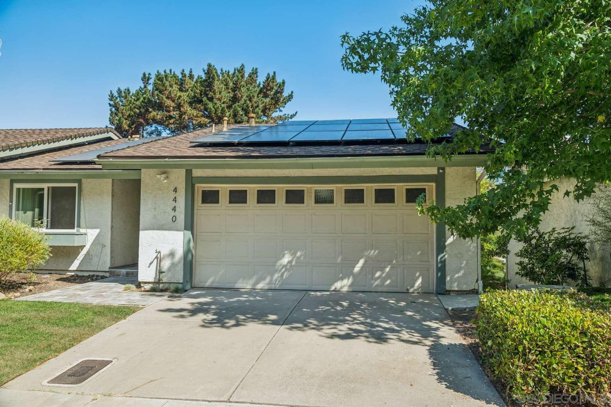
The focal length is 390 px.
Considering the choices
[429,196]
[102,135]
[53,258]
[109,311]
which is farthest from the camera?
[102,135]

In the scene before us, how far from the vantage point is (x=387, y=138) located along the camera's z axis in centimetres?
821

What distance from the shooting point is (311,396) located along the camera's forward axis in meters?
3.75

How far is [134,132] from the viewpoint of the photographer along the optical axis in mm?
27344

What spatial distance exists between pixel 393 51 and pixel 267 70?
22.4 metres

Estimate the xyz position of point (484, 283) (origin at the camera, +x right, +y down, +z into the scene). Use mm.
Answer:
(4232, 1902, 9203)

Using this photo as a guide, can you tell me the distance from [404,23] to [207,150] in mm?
4845

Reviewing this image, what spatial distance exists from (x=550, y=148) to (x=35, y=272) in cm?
1206

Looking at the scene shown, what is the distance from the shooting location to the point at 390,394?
3760 millimetres

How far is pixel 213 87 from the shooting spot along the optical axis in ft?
81.4

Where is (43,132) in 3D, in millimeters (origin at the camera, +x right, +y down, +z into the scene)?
(-9766, -2658, 14508)

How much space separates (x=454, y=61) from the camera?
5.07m

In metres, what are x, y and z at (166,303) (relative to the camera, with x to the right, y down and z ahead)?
(-2.65, 1.89, 7.41)

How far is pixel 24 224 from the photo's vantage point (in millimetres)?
8625

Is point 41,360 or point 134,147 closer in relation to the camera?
point 41,360

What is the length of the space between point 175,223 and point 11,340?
3652mm

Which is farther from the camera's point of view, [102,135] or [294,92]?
[294,92]

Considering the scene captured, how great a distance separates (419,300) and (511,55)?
4.57 m

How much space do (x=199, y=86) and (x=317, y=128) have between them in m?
17.5

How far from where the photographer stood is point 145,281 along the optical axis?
838cm

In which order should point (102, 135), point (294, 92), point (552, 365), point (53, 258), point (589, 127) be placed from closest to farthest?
point (552, 365), point (589, 127), point (53, 258), point (102, 135), point (294, 92)

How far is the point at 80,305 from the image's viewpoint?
705 cm

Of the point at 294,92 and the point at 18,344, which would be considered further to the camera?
the point at 294,92
